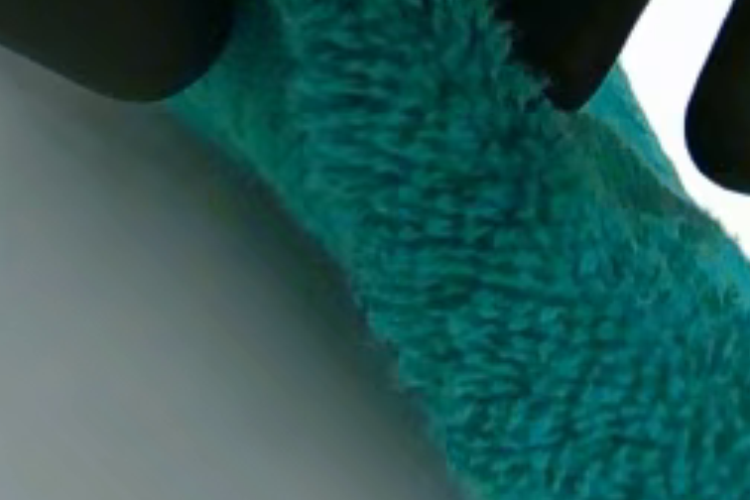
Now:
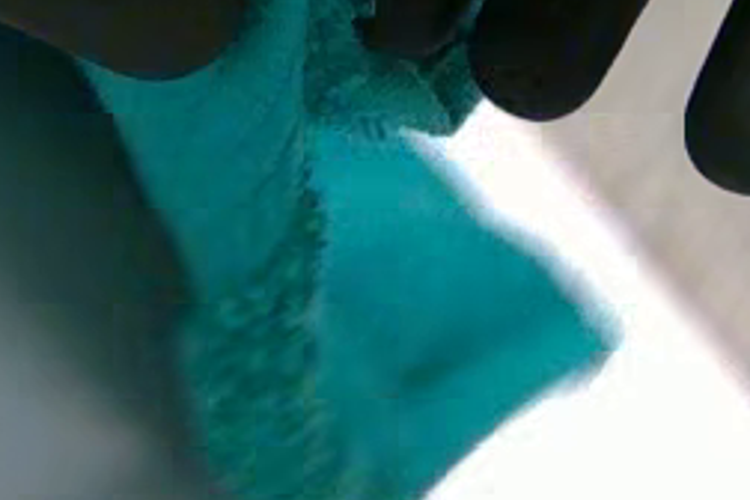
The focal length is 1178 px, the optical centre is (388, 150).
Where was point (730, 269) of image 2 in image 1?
out of view
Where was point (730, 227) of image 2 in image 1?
out of view
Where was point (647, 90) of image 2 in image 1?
out of view
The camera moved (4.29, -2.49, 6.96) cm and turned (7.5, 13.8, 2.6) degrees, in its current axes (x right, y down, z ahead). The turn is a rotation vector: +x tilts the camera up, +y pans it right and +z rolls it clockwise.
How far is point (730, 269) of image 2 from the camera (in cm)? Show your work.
Match in image 1: out of view, so can't triangulate
Depth: about 54.9 cm
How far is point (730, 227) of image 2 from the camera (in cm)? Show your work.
Match in image 1: out of view, so can't triangulate
Depth: about 54.6 cm
